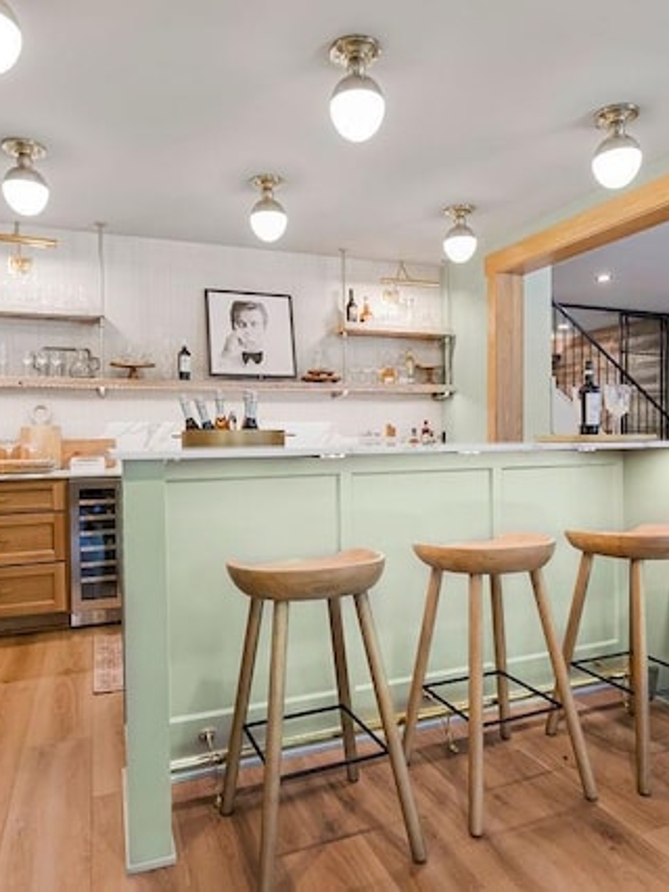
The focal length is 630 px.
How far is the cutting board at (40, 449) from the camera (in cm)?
420.3
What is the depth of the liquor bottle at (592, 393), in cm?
258.1
